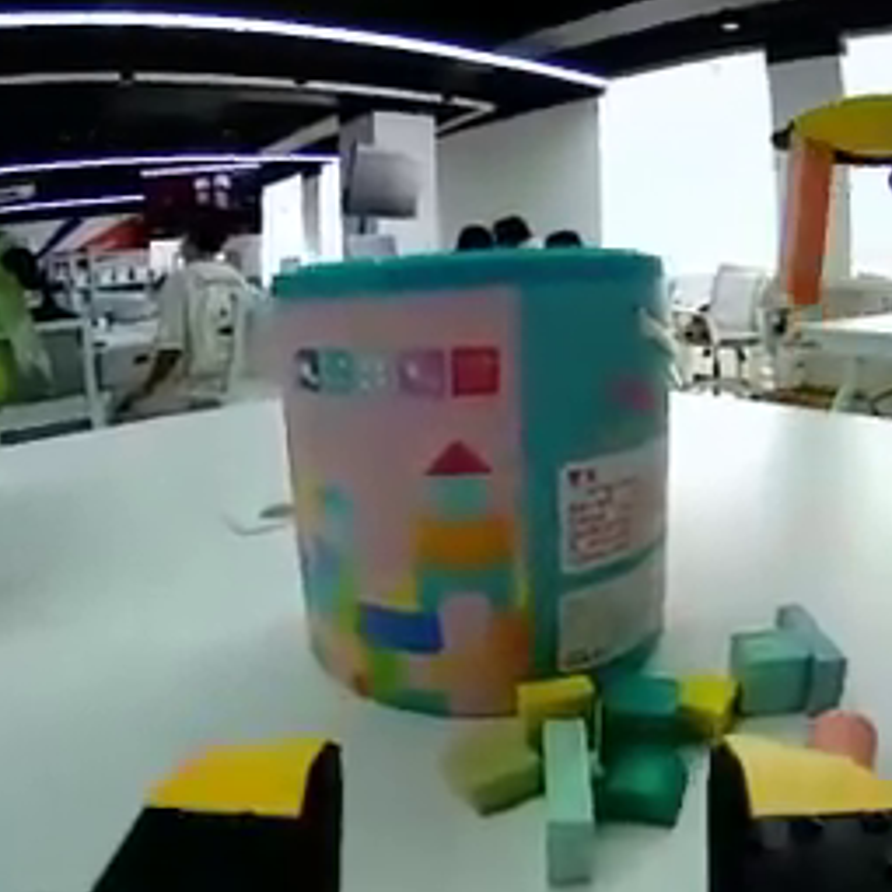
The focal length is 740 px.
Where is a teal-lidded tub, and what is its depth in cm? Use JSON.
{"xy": [477, 397], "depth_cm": 28.8}
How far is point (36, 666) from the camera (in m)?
0.345
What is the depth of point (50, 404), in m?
2.399
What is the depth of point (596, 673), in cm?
32.9
